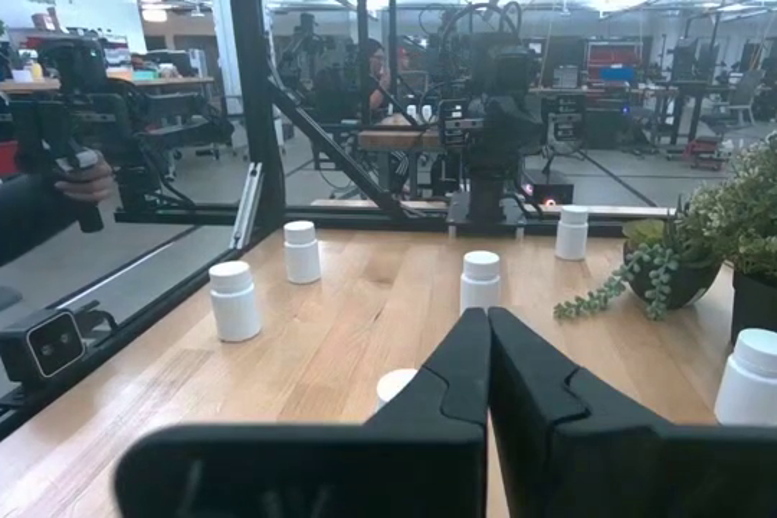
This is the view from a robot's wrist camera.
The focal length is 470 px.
Of the two sideways gaps around the white bottle near [759, 379], is the gap to the left border the larger one?
=> Yes
Turning the photo 90 degrees so its left edge becomes the bottom, would the cap near [764, 350] be above or below the gripper?
=> Above
If the right half of the photo were blacked out, could you still see the white bottle near [759, 379]?
=> No
